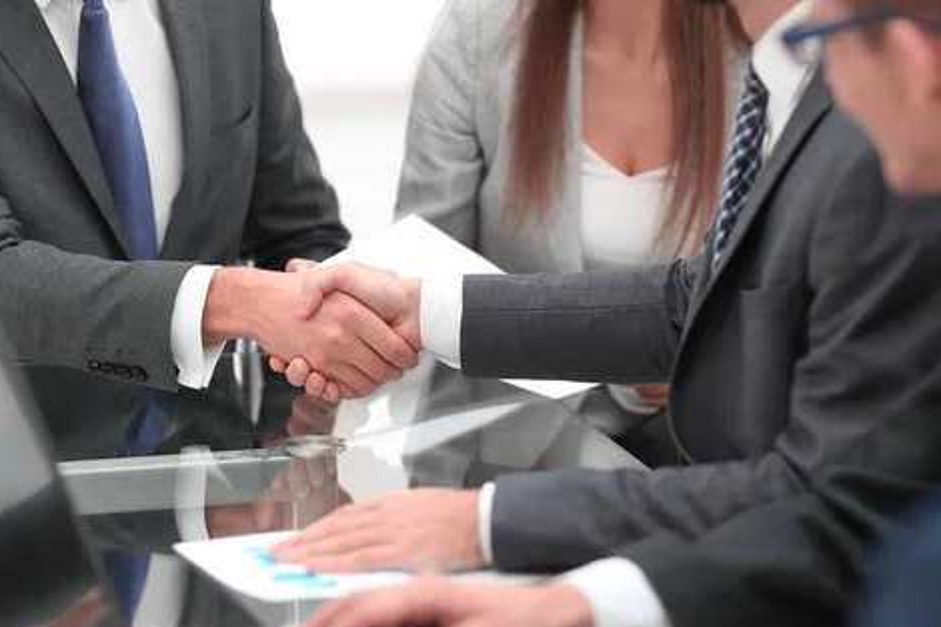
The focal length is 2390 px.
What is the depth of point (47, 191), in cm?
223.4
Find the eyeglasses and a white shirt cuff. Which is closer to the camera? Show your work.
Eyeglasses: pixel (829, 29), depth ≈ 143.2 cm
White shirt cuff: pixel (191, 329), depth ≈ 211.6 cm
Compare the depths: 143.2 < 211.6
Answer: eyeglasses
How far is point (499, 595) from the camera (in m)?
1.487
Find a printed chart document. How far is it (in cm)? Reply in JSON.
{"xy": [291, 579], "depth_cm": 163.8}
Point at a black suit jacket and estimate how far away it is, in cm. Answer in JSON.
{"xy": [847, 499], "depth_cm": 157.0}
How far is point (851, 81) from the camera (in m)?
1.440
